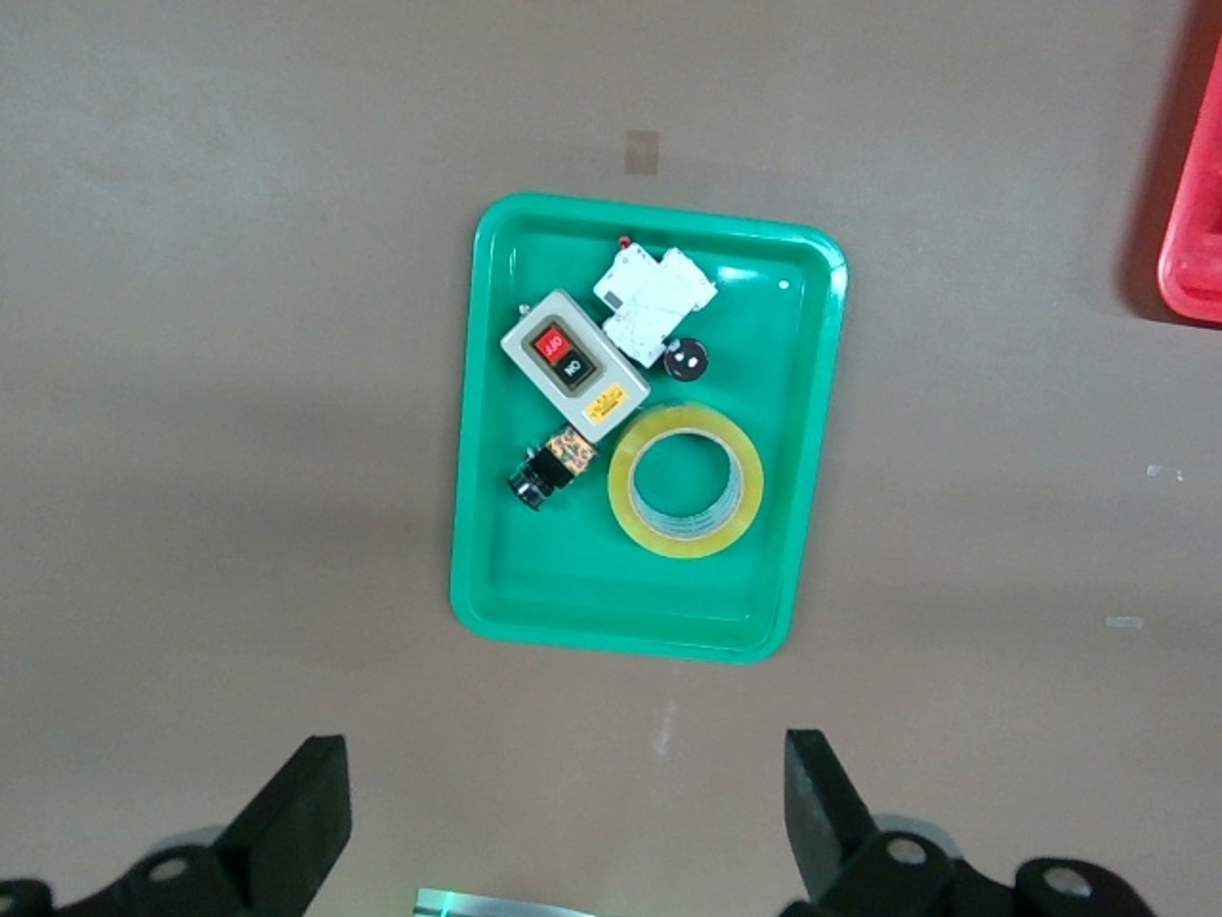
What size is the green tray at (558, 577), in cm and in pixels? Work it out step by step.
Real span ≈ 33.0 cm
Edge pixels: (616, 650), (666, 211)
Apparent span = √((666 − 616)² + (650 − 211)²) = 442 px
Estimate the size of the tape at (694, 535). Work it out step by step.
Real span ≈ 11.3 cm
Edge pixels: (686, 404), (686, 558)
Apparent span = 558 − 404 = 154 px
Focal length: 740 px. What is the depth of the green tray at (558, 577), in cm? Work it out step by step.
Depth = focal length × real span / apparent span = 740 × 33.0 / 442 = 55.2 cm
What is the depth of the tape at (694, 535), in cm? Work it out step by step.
Depth = focal length × real span / apparent span = 740 × 11.3 / 154 = 54.3 cm
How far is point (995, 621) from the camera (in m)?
0.61
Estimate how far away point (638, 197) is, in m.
0.53
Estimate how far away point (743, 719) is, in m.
0.62
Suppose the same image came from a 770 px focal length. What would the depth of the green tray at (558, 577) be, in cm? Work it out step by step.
Depth = focal length × real span / apparent span = 770 × 33.0 / 442 = 57.5 cm
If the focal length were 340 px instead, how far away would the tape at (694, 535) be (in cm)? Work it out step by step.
Depth = focal length × real span / apparent span = 340 × 11.3 / 154 = 24.9 cm
